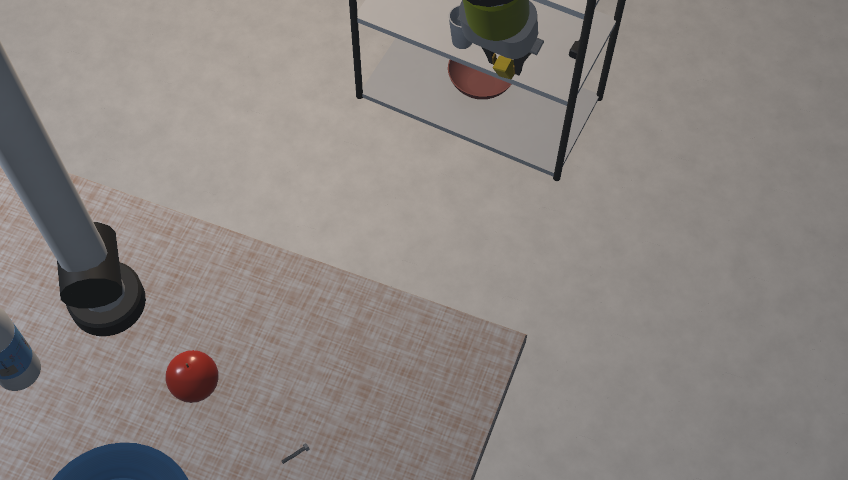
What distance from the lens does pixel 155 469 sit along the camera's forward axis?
1.447 metres

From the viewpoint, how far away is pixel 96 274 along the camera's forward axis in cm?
143.2

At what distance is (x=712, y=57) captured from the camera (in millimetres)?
2902

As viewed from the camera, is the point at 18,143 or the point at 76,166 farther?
the point at 76,166

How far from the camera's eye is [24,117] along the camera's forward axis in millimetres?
1171

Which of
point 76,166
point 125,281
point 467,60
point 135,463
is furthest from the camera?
point 76,166

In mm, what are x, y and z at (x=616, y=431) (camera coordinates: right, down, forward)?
(409, 406, 2401)

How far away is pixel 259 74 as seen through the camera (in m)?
2.867

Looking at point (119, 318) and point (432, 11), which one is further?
point (432, 11)

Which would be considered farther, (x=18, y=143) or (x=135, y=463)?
(x=135, y=463)

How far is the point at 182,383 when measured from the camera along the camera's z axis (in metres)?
1.457

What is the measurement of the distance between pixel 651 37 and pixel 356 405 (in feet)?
5.739

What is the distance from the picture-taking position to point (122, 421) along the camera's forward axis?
4.893ft

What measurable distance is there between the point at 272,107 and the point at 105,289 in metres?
1.415

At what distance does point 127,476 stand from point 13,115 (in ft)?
1.717

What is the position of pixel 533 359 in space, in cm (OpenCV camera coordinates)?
(24.0, 26.2, 248.2)

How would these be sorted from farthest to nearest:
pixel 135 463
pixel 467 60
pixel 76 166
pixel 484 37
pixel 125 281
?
1. pixel 76 166
2. pixel 467 60
3. pixel 125 281
4. pixel 135 463
5. pixel 484 37

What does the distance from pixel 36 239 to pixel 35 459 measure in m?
0.332

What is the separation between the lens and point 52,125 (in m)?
2.786

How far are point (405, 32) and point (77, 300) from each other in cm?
128.3

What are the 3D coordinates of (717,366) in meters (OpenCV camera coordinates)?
(0.643, 0.277, 2.477)

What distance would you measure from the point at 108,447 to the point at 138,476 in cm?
5.5

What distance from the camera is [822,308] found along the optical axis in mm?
2548
